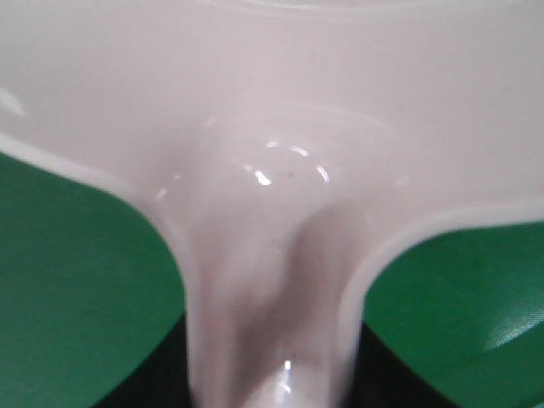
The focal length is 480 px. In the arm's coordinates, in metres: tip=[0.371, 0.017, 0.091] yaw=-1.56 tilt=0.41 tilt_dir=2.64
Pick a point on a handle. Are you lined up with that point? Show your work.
Handle: pixel (270, 390)
Spot straight below the gripper: (266, 333)
Error right in the image ≈ 0.005 m
Error up in the image ≈ 0.012 m (measured in the arm's xy plane; from this camera angle, the point appears below the landing spot)
Image right, in the arm's axes = (cos(yaw), sin(yaw)) = (cos(-1.56), sin(-1.56)) = (0.011, -1.000)
Image up, in the arm's axes = (-sin(yaw), cos(yaw)) = (1.000, 0.011)
Move = error right × image right + error up × image up = 0.005 × (0.011, -1.000) + 0.012 × (1.000, 0.011) = (0.012, -0.005) m
New position = tip + move = (0.371, 0.017) + (0.012, -0.005) = (0.383, 0.012) m
Length of the move = √(0.012² + (-0.005)²) = 0.013 m
Lined up (within 0.02 m)? 0.013 < 0.02, so yes
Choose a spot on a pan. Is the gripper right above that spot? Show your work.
Pan: pixel (281, 117)
Spot straight below the gripper: (266, 333)
Error right in the image ≈ -0.004 m
Error up in the image ≈ 0.042 m
Image right, in the arm's axes = (cos(yaw), sin(yaw)) = (cos(-1.56), sin(-1.56)) = (0.011, -1.000)
Image up, in the arm's axes = (-sin(yaw), cos(yaw)) = (1.000, 0.011)
Move = error right × image right + error up × image up = -0.004 × (0.011, -1.000) + 0.042 × (1.000, 0.011) = (0.042, 0.004) m
New position = tip + move = (0.371, 0.017) + (0.042, 0.004) = (0.413, 0.021) m
Length of the move = √(0.042² + 0.004²) = 0.042 m
Lined up (within 0.02 m)? 0.042 ≥ 0.02, so no
